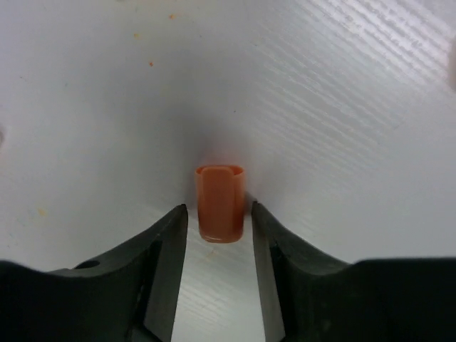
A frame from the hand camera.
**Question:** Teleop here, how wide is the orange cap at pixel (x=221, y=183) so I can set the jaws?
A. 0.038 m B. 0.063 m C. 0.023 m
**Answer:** C.

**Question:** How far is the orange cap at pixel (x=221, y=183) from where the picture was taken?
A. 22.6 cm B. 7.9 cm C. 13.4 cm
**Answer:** C.

